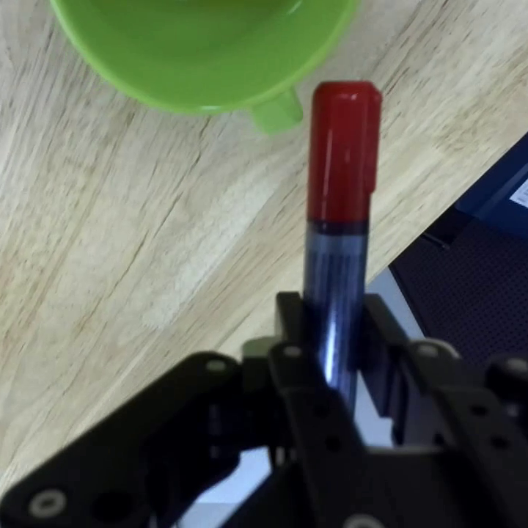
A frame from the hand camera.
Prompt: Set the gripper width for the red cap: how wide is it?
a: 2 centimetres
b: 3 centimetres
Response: a: 2 centimetres

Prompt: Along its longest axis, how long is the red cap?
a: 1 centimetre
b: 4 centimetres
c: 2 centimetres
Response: b: 4 centimetres

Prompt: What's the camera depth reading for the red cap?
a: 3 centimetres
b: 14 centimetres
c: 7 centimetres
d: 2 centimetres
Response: b: 14 centimetres

